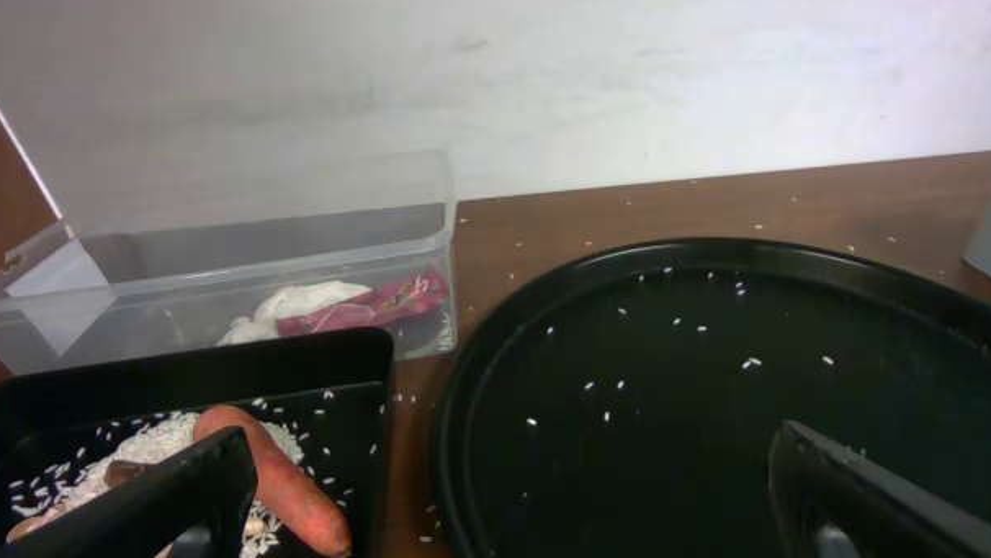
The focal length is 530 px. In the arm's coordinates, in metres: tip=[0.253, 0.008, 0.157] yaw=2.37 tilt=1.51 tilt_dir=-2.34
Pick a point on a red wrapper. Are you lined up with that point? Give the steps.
Red wrapper: at (406, 298)
Going straight down, the gripper lands: below the image
Gap right in the image ≈ -0.082 m
Gap up in the image ≈ 0.227 m
Image right, in the arm's axes = (cos(yaw), sin(yaw)) = (cos(2.37), sin(2.37)) = (-0.717, 0.697)
Image up, in the arm's axes = (-sin(yaw), cos(yaw)) = (-0.697, -0.717)
Move = gap right · image right + gap up · image up = -0.082 · (-0.717, 0.697) + 0.227 · (-0.697, -0.717) = (-0.099, -0.220) m
New position = tip + move = (0.253, 0.008) + (-0.099, -0.220) = (0.154, -0.212) m
Distance to move = √((-0.099)² + (-0.220)²) = 0.241 m
Lined up (within 0.02 m)? 0.241 ≥ 0.02, so no
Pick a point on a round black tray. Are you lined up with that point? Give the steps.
Round black tray: at (614, 409)
Going straight down, the gripper lands: below the image
Gap right in the image ≈ 0.045 m
Gap up in the image ≈ 0.166 m
Image right, in the arm's axes = (cos(yaw), sin(yaw)) = (cos(2.37), sin(2.37)) = (-0.717, 0.697)
Image up, in the arm's axes = (-sin(yaw), cos(yaw)) = (-0.697, -0.717)
Move = gap right · image right + gap up · image up = 0.045 · (-0.717, 0.697) + 0.166 · (-0.697, -0.717) = (-0.148, -0.088) m
New position = tip + move = (0.253, 0.008) + (-0.148, -0.088) = (0.105, -0.080) m
Distance to move = √((-0.148)² + (-0.088)²) = 0.172 m
Lined up (within 0.02 m)? 0.172 ≥ 0.02, so no
